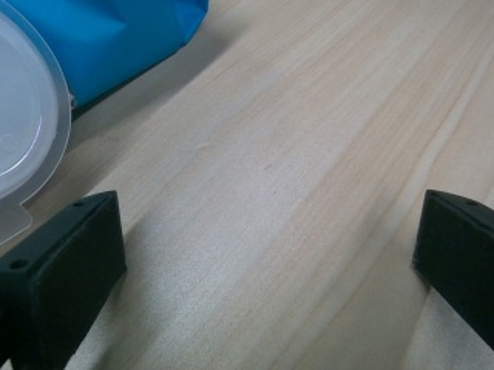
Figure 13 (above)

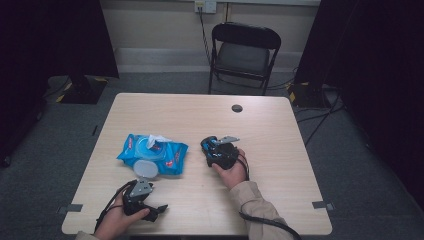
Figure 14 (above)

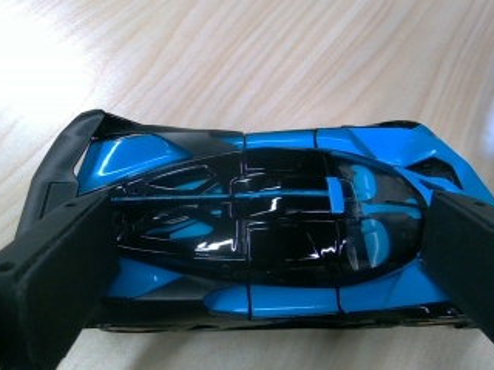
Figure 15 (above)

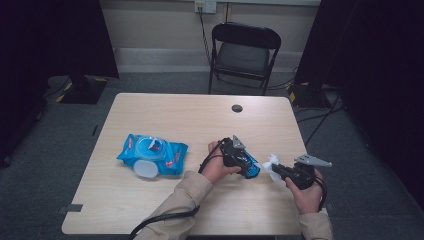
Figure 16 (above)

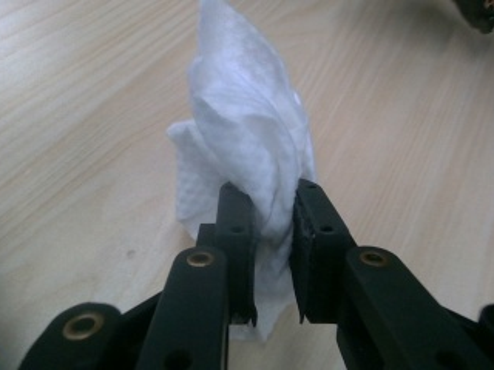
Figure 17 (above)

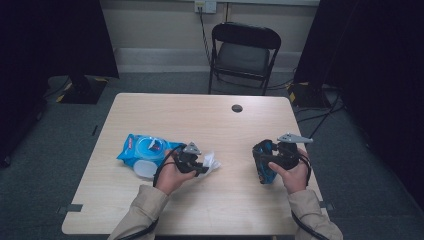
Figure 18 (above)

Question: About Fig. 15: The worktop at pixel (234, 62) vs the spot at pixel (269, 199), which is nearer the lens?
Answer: the spot at pixel (269, 199)

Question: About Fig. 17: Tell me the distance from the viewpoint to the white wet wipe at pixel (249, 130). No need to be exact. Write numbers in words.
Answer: nine centimetres

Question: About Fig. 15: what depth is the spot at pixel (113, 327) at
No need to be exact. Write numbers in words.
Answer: eight centimetres

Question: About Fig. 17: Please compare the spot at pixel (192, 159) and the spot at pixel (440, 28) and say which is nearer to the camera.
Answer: the spot at pixel (192, 159)

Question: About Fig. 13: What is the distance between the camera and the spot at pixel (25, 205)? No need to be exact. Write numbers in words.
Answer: eleven centimetres

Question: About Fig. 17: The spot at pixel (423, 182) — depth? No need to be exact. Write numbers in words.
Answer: seventeen centimetres

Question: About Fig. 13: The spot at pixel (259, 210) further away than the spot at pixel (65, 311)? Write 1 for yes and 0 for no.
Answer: 1

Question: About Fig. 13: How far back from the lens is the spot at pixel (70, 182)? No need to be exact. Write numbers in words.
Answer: eleven centimetres

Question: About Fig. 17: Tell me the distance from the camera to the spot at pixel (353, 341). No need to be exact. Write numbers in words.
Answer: seven centimetres

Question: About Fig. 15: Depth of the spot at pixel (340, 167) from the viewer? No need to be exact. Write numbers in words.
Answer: eleven centimetres

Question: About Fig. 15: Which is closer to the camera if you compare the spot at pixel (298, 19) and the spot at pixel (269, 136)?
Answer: the spot at pixel (269, 136)

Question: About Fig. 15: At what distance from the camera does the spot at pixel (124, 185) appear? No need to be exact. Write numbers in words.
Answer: ten centimetres

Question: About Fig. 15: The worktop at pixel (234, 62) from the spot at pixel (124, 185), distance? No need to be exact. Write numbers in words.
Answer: ten centimetres

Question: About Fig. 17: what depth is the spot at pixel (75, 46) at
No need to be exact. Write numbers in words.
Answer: seventeen centimetres

